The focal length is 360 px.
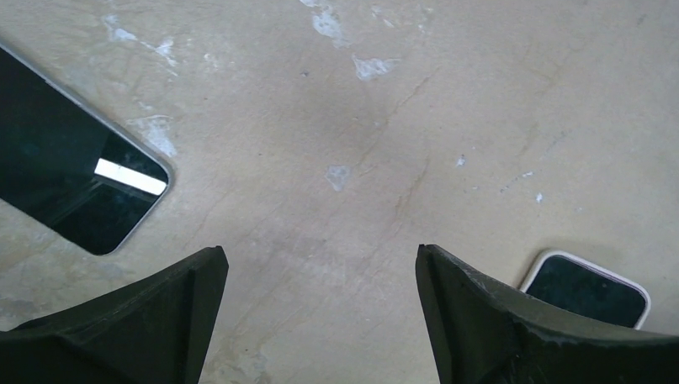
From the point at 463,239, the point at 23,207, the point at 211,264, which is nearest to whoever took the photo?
the point at 211,264

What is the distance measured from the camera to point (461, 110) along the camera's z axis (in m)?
0.24

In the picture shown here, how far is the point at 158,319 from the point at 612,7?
1.024ft

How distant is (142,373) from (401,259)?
0.19 m

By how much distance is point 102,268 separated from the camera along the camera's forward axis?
0.22 meters

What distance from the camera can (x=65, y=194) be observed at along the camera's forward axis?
8.14 inches

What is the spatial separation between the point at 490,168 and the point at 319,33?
0.477ft

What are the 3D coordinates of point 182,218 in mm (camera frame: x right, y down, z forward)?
(-98, 17, 224)

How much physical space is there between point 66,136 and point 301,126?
13.0cm

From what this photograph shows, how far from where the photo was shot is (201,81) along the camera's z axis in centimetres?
20.7

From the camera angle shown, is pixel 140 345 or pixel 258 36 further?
pixel 258 36

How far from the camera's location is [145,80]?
202 millimetres

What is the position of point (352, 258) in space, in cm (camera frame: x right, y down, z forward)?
(0.9, 4.6, 25.0)

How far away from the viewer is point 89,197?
0.685 feet

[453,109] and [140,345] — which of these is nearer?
[140,345]

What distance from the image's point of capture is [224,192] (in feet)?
0.74

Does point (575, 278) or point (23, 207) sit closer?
point (23, 207)

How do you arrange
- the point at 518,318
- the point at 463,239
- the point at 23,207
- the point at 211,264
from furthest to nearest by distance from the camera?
the point at 463,239
the point at 23,207
the point at 211,264
the point at 518,318

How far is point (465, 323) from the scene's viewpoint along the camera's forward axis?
96mm

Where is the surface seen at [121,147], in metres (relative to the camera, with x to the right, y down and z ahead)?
(-0.124, -0.025, 0.204)

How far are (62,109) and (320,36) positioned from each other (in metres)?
0.15

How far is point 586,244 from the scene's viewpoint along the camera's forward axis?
28.0 centimetres

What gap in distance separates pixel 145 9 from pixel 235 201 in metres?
0.12
